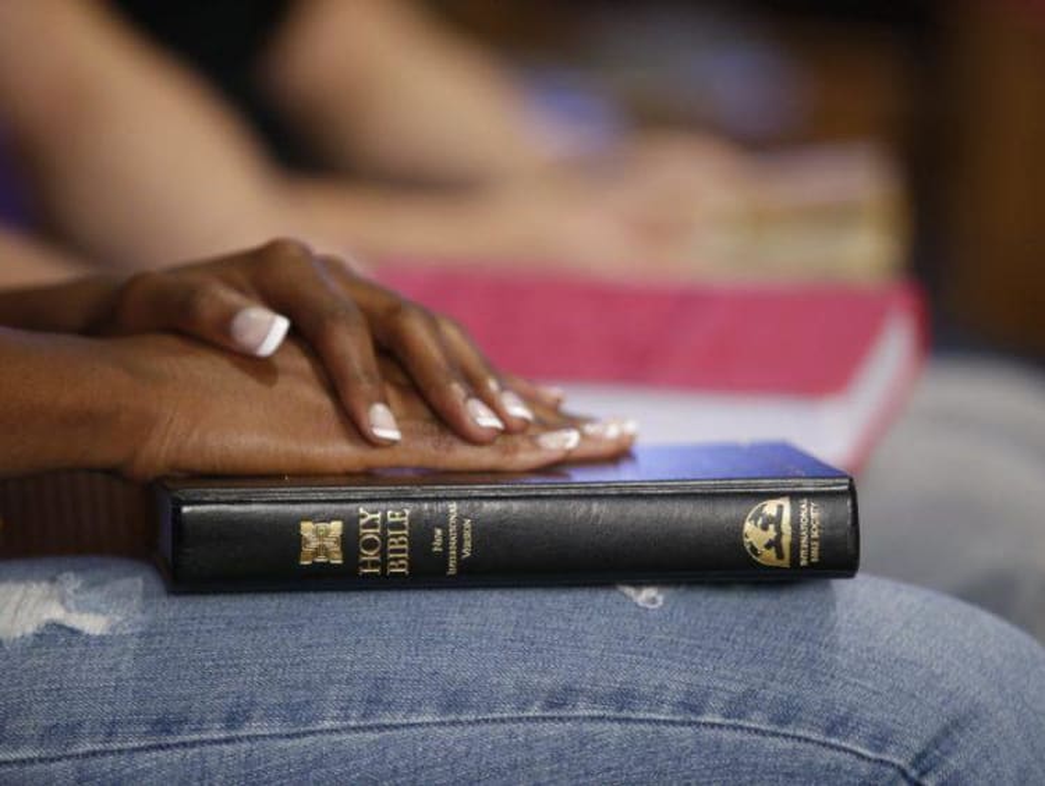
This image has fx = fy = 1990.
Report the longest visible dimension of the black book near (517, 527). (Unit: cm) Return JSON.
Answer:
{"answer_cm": 18.9}
